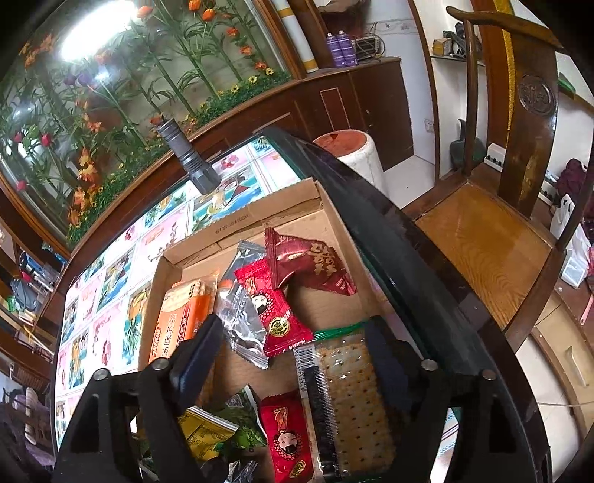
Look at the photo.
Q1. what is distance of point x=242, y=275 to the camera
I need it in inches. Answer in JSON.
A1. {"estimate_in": 6.7}

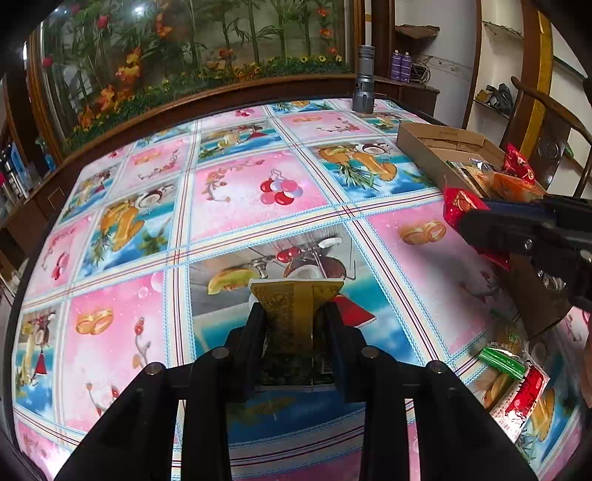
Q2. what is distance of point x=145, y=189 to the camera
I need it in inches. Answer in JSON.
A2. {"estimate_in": 9.7}

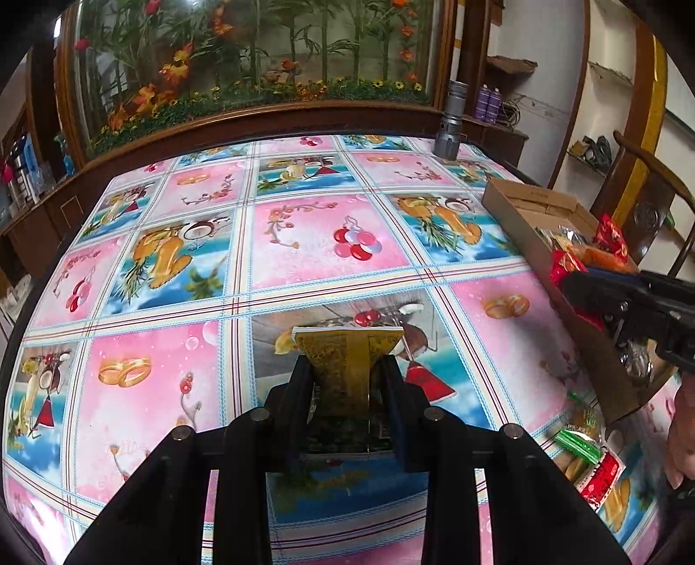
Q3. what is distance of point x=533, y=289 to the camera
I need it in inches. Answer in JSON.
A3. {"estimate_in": 8.1}

